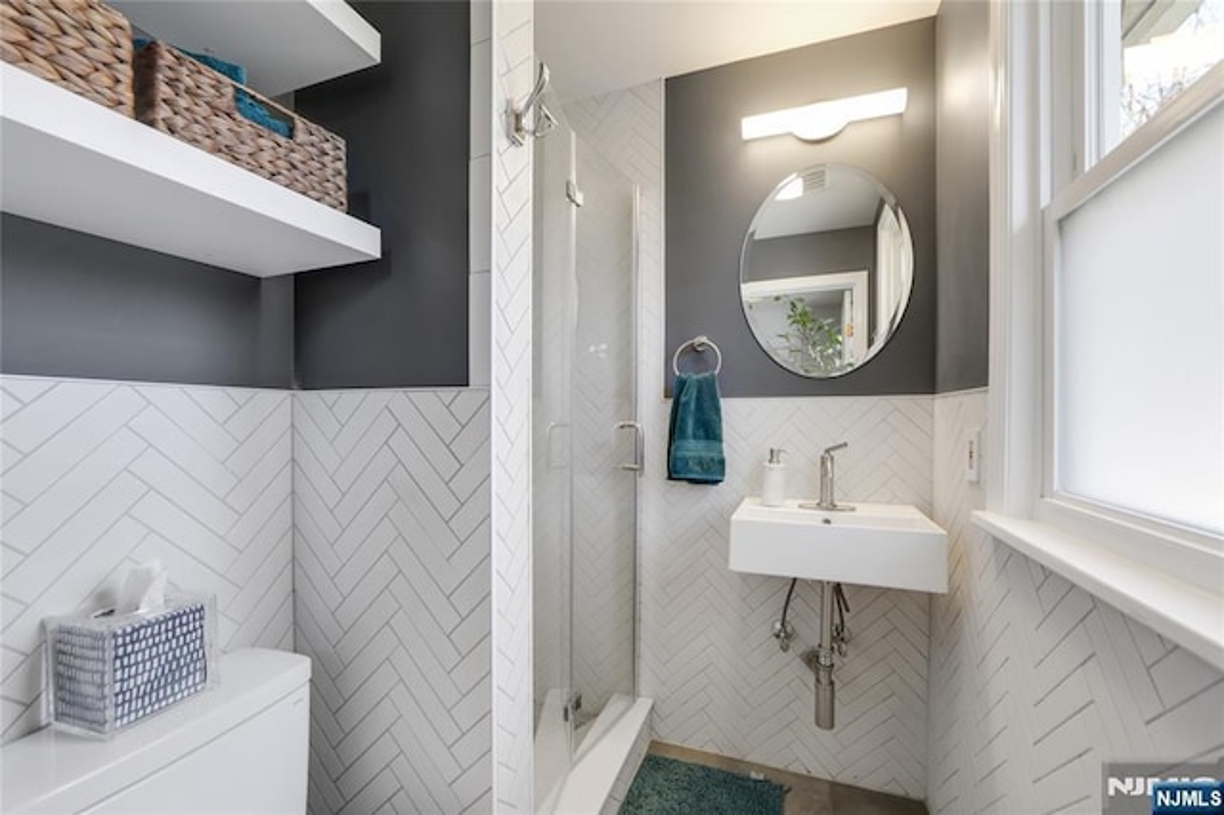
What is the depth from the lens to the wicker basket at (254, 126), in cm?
84.9
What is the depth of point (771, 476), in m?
1.737
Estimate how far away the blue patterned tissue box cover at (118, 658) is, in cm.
80.2
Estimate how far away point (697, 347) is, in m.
1.932
